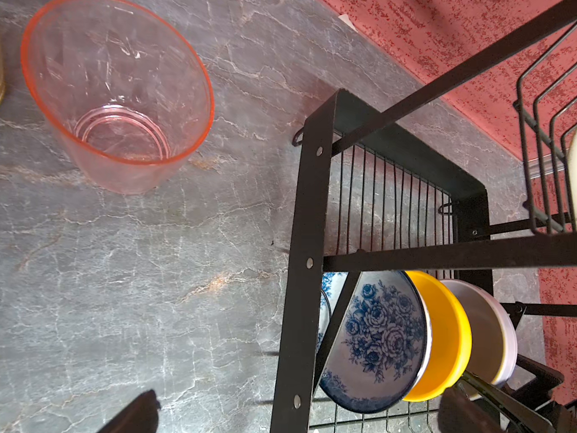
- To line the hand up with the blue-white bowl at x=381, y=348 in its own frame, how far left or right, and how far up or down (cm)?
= right by 7.9 / down by 10.9
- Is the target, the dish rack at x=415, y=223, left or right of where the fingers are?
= right
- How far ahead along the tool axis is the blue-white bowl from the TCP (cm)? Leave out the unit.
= 13.1
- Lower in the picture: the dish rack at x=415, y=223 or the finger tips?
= the finger tips
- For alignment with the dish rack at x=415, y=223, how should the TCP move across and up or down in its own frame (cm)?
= right by 17.3 / down by 7.1
